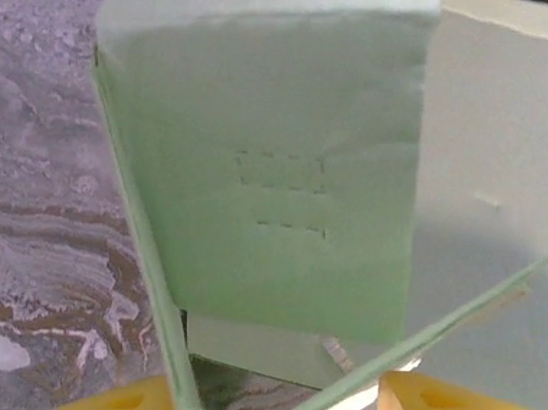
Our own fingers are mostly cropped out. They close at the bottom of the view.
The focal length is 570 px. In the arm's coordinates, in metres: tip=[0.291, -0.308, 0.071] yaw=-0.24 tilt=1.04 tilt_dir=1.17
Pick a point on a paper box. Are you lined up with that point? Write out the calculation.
Paper box: at (279, 164)
Where the gripper would land if lowered straight down: (279, 404)
Error right in the picture ≈ -0.011 m
Error up in the picture ≈ 0.019 m
Picture right, in the arm's axes = (cos(yaw), sin(yaw)) = (cos(-0.24), sin(-0.24)) = (0.971, -0.238)
Picture up, in the arm's axes = (-sin(yaw), cos(yaw)) = (0.238, 0.971)
Move = error right × picture right + error up × picture up = -0.011 × (0.971, -0.238) + 0.019 × (0.238, 0.971) = (-0.006, 0.021) m
Target = tip + move = (0.291, -0.308) + (-0.006, 0.021) = (0.285, -0.287) m
Distance to move = √((-0.006)² + 0.021²) = 0.022 m
Lined up (within 0.02 m)? 0.022 ≥ 0.02, so no
